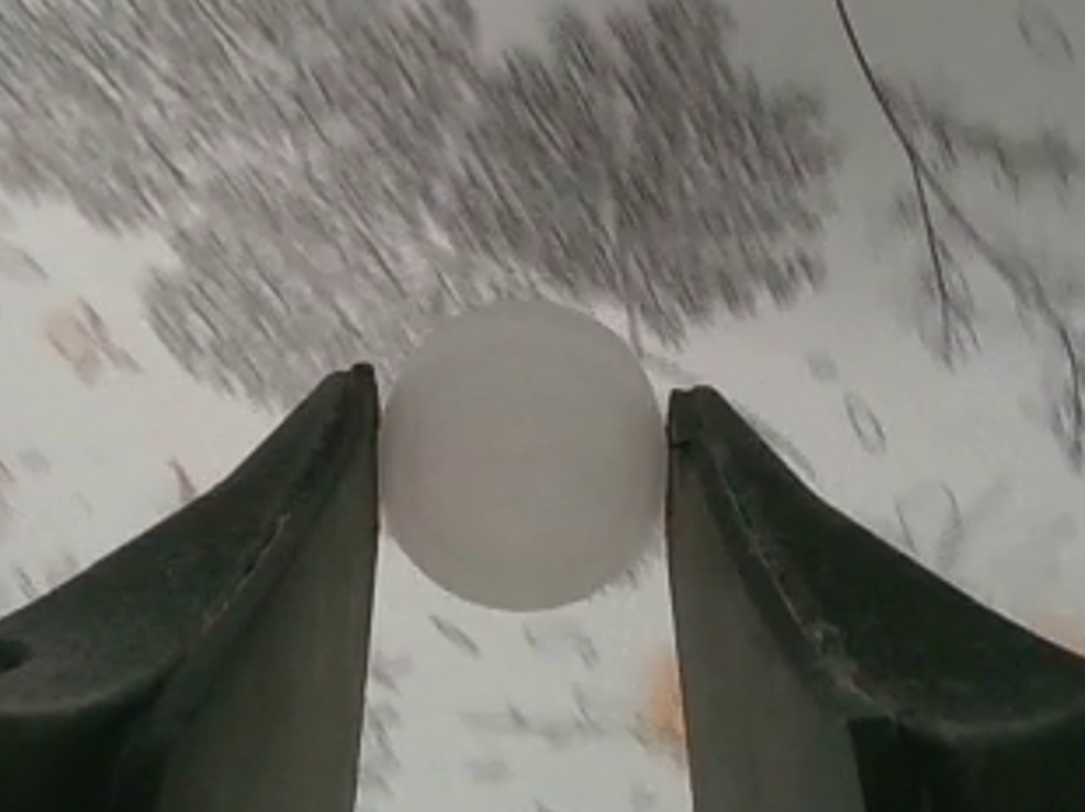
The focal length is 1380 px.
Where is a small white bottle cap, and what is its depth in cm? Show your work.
Location: (526, 449)
Opposite edges: (516, 611), (531, 303)
Size in the image = sqrt((531 - 516)^2 + (611 - 303)^2) = 308 px
True size: about 3.3 cm
Distance = focal length * true size / size in the image = 1380 * 3.3 / 308 = 14.8 cm
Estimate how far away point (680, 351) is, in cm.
19.4
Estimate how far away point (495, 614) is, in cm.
20.9
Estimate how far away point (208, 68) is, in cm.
18.1
